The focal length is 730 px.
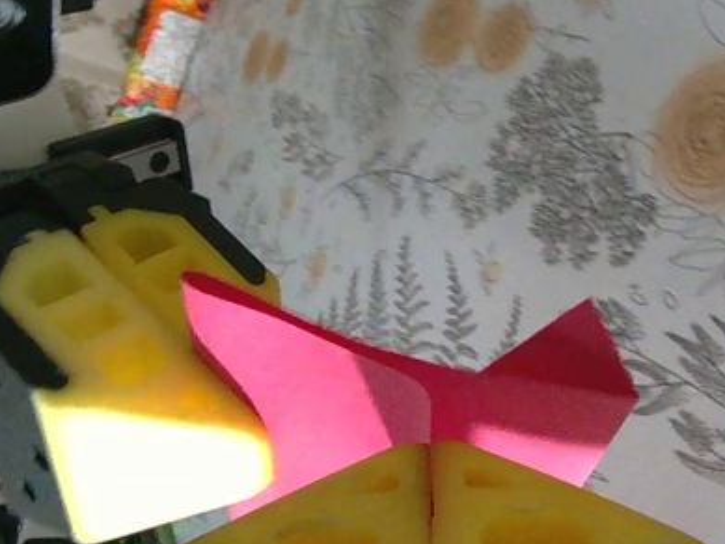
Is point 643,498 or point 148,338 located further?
point 643,498

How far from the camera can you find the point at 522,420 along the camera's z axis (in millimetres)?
100

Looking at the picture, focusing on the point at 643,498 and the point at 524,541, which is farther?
the point at 643,498

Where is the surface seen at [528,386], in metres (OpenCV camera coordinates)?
(0.022, 0.015, 0.098)

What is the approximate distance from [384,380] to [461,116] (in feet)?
0.645

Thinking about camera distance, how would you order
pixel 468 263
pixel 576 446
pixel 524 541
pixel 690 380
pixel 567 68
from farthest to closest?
pixel 468 263
pixel 567 68
pixel 690 380
pixel 576 446
pixel 524 541

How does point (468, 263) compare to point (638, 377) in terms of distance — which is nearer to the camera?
point (638, 377)

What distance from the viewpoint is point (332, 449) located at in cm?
11.9

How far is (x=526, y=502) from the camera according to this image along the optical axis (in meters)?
0.075

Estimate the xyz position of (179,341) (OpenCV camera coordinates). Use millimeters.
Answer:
(-33, 13, 139)

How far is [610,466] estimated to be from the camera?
199 mm

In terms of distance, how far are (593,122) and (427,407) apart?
153 millimetres

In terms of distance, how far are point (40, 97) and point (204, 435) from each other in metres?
0.086

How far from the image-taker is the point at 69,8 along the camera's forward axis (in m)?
0.152

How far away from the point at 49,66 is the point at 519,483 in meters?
0.132

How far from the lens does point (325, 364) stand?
11.3 cm

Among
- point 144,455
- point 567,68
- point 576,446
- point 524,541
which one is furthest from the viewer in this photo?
point 567,68

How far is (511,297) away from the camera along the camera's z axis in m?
0.242

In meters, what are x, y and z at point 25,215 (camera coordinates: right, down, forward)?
(-0.071, -0.012, 0.158)

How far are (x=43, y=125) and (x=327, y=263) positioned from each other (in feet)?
0.635

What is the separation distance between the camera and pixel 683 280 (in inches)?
7.40

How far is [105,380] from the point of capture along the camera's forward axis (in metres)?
0.130

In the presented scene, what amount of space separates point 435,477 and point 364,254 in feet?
0.811
